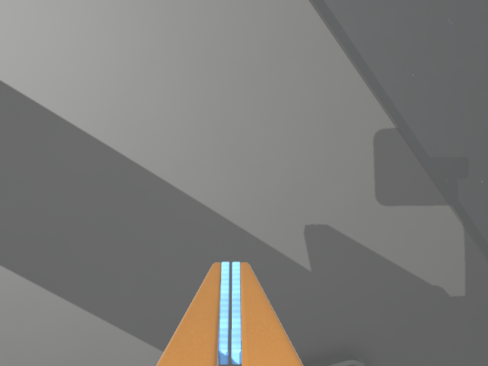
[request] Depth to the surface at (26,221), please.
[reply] 20.4 cm
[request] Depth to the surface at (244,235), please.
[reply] 22.0 cm
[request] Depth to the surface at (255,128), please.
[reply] 20.8 cm
